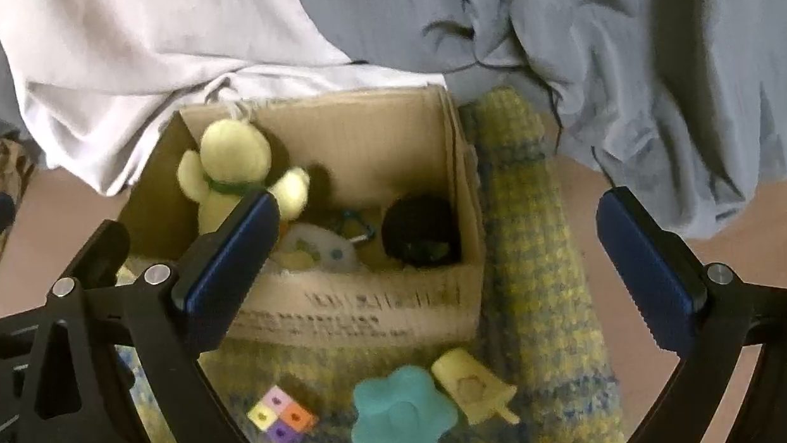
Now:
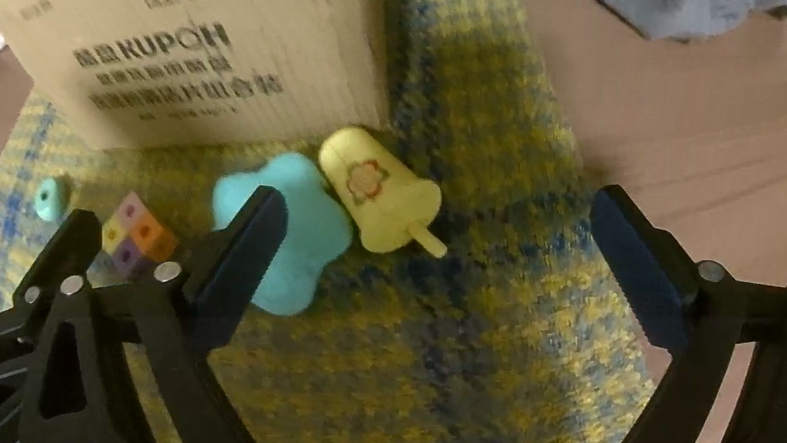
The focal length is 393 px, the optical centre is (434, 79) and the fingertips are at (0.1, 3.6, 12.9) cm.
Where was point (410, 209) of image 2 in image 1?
[499, 402]
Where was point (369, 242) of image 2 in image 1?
[471, 420]
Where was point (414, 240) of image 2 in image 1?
[497, 414]
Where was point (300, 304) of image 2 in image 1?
out of view
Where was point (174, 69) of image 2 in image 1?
[326, 326]
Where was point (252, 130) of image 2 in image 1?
[374, 344]
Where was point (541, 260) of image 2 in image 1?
[577, 418]
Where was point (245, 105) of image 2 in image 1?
[375, 338]
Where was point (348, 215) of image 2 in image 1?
[455, 405]
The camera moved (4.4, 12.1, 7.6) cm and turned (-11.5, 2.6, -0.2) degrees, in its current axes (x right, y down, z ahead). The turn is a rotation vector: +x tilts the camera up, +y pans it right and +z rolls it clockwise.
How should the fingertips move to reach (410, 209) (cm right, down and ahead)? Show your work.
Match in image 1: (499, 402)
Lens distortion: too large to triangulate
Depth by eye ≈ 16.2 cm
Right of the camera ≈ -1.0 cm
Down from the camera ≈ 5.6 cm
Offset = (right, down, depth) - fingertips = (-1.0, 5.6, 16.2) - (0.1, 3.6, 12.9) = (-1.1, 2.0, 3.3) cm
Between the fingers? no
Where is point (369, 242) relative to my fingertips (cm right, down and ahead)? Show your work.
Match in image 1: (471, 420)
Lens distortion: too large to triangulate
Depth by eye ≈ 15.8 cm
Right of the camera ≈ -2.8 cm
Down from the camera ≈ 7.0 cm
Offset = (right, down, depth) - fingertips = (-2.8, 7.0, 15.8) - (0.1, 3.6, 12.9) = (-2.9, 3.4, 2.9) cm
Between the fingers? no
